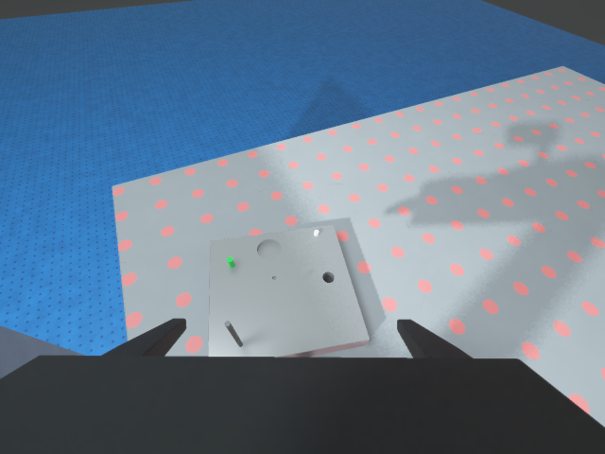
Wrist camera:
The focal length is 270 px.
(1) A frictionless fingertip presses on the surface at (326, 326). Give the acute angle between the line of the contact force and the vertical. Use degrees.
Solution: approximately 0°
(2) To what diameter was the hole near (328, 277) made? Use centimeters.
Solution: approximately 1.4 cm
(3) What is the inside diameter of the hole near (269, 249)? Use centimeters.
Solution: approximately 2.9 cm
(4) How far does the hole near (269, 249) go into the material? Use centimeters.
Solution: approximately 0.6 cm
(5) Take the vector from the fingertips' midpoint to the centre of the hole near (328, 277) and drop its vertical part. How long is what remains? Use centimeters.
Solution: approximately 10.5 cm
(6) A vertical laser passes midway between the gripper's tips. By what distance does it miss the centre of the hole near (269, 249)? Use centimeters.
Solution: approximately 13.8 cm
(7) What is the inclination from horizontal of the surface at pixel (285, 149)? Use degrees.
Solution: approximately 0°
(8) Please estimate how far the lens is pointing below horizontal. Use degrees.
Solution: approximately 53°
